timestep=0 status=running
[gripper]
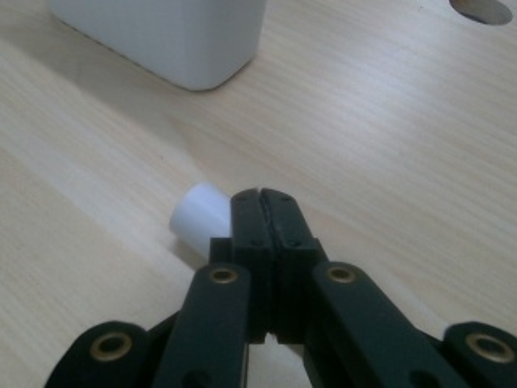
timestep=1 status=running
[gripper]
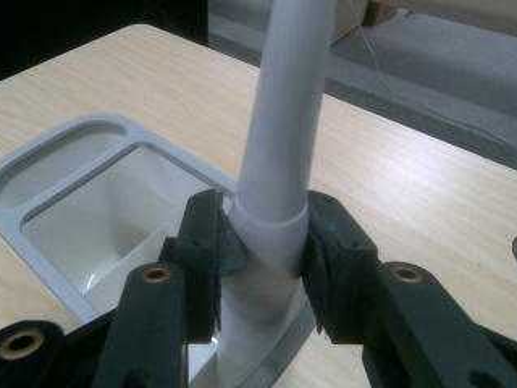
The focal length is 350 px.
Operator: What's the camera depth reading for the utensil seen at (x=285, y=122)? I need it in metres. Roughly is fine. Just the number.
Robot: 0.07
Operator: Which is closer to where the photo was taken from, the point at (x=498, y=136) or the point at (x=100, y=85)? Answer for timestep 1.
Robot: point at (x=100, y=85)
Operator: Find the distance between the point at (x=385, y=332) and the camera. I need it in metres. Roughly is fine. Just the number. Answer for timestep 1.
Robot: 0.07
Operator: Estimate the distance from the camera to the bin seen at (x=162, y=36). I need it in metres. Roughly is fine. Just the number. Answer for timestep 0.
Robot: 0.18
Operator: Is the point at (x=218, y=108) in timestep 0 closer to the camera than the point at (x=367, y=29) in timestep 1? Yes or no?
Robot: Yes.
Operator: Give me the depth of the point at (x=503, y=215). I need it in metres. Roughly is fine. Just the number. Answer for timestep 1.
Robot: 0.29
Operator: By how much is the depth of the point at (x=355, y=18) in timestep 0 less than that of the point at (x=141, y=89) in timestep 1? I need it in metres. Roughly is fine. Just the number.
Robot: 0.12
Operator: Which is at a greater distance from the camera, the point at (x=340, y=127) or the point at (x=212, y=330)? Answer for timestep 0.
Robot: point at (x=340, y=127)
